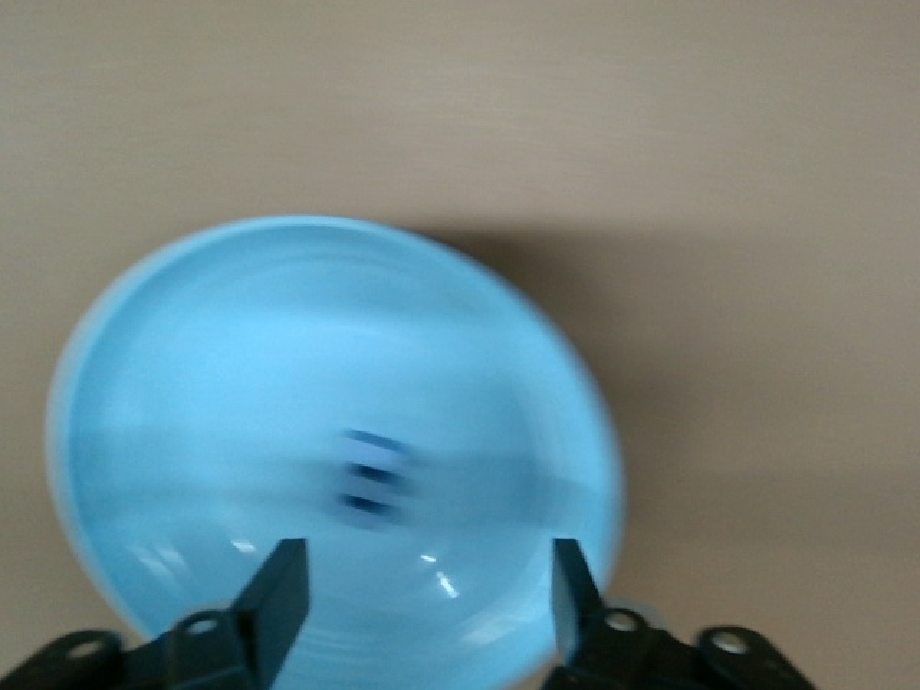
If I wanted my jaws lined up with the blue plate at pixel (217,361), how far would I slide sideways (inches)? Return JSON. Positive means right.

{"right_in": -3.0}

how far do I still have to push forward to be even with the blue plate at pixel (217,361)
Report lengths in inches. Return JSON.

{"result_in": 1.5}

